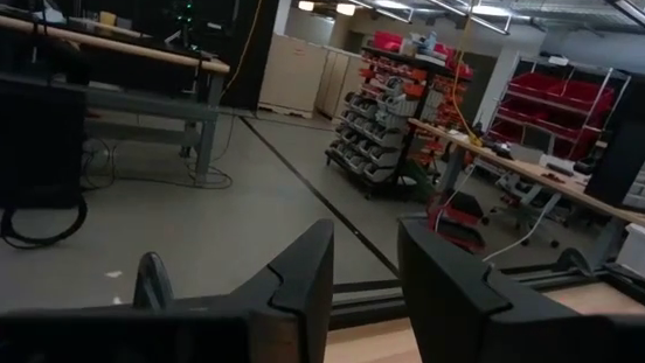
Compare the depth of the surface at (263, 244) and the surface at (441, 278). Which is farther?
(1) the surface at (263, 244) (2) the surface at (441, 278)
1
Compare the depth of the surface at (200, 95) and the surface at (428, 151). Which is farther?
(1) the surface at (428, 151) (2) the surface at (200, 95)
1
Compare the depth of the surface at (238, 99) and the surface at (492, 234). Which is farther?
(1) the surface at (492, 234) (2) the surface at (238, 99)
2
Find the distance between the surface at (368, 83) and the camera.
(1) 37 feet (2) 20 feet (3) 11 feet (4) 68 feet
3
Tell me the distance between the surface at (441, 278) and the surface at (200, 95).
(1) 4 feet (2) 8 feet
2
The surface at (238, 99) to the surface at (368, 83), how far?
(1) 6 feet (2) 3 feet (3) 1 foot
1
